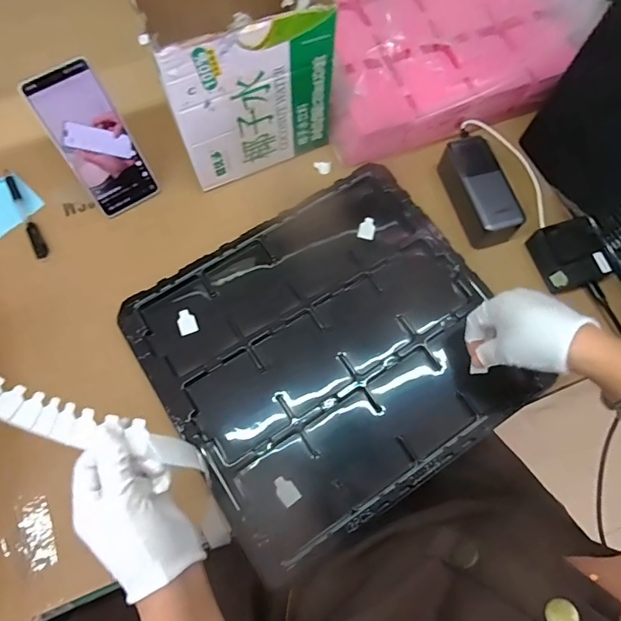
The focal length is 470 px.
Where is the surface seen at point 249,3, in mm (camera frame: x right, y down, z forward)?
(-71, -357, 541)

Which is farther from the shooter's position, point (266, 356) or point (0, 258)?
point (0, 258)

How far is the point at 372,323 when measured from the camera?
0.538m

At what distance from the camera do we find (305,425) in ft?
1.618

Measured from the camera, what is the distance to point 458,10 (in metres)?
0.644

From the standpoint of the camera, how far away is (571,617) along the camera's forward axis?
0.249 metres

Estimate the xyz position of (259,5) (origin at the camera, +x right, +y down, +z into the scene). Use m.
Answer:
(-0.060, -0.357, 0.545)

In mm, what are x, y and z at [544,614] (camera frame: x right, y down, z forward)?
(130, 168, 257)

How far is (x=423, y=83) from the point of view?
1.922 feet

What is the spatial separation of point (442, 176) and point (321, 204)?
168mm

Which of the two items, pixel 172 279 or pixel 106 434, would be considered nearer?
pixel 106 434

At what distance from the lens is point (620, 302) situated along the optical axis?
21.74 inches

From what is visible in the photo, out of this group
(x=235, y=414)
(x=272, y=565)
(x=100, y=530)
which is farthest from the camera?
(x=235, y=414)

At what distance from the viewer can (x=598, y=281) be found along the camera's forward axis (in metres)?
0.560

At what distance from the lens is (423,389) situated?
507 mm

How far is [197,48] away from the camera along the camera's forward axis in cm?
42.3

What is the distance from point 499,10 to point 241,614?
80.8cm

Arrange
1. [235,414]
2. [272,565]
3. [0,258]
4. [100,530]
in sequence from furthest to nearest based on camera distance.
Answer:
[0,258], [235,414], [272,565], [100,530]

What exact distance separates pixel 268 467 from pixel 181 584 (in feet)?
0.508

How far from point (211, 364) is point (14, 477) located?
0.838 feet

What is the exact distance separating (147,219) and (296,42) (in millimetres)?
278

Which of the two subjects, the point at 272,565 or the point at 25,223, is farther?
the point at 25,223

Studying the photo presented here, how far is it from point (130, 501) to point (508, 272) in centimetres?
51.2
